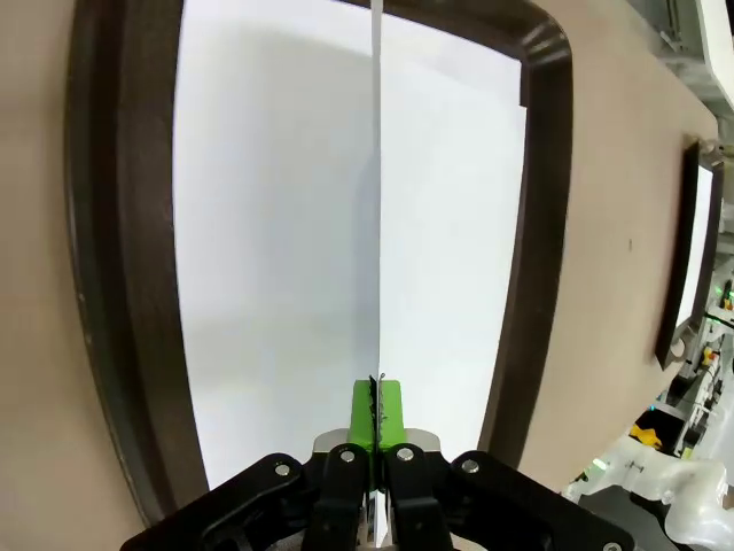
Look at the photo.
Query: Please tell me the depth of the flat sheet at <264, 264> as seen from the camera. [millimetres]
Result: Around 179 millimetres
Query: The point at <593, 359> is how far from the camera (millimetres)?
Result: Around 424 millimetres
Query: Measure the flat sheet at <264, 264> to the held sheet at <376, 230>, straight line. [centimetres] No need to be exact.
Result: Around 6 centimetres
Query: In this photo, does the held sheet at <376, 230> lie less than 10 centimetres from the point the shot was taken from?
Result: No
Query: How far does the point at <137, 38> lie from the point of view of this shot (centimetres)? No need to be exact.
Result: Around 13 centimetres
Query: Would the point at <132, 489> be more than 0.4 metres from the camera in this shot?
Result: No
